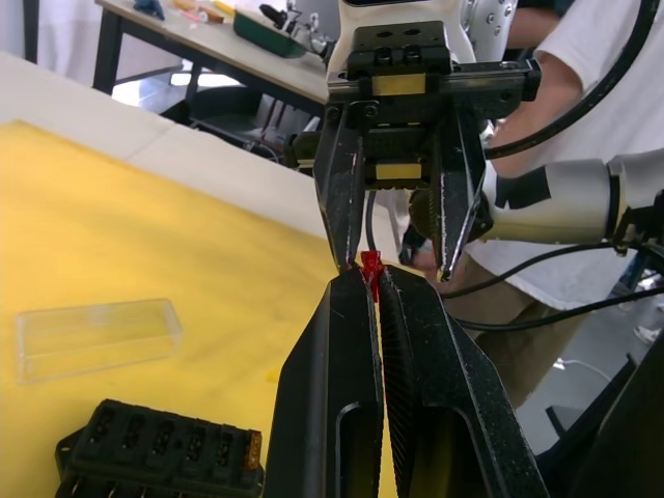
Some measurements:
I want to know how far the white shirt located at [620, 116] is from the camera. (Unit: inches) 24.8 inches
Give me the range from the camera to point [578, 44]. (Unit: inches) 23.1 inches
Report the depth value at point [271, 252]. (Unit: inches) 17.4 inches
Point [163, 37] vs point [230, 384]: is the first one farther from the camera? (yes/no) yes
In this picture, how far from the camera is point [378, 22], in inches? 6.8 inches
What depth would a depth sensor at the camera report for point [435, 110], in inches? 6.2 inches
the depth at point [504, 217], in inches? 12.4 inches
